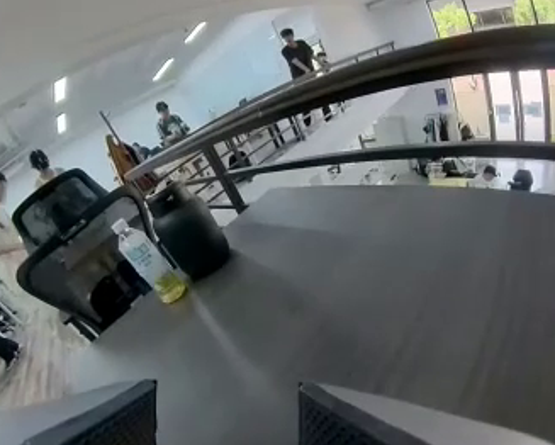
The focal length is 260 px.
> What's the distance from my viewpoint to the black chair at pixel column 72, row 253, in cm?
about 64.0 cm
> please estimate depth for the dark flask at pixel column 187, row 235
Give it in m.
about 0.504 m
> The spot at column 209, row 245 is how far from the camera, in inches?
about 21.1 in
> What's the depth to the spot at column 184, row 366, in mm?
about 346 mm
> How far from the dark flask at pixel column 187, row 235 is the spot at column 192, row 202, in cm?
about 6.7 cm
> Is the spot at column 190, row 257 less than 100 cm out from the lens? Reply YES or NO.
YES
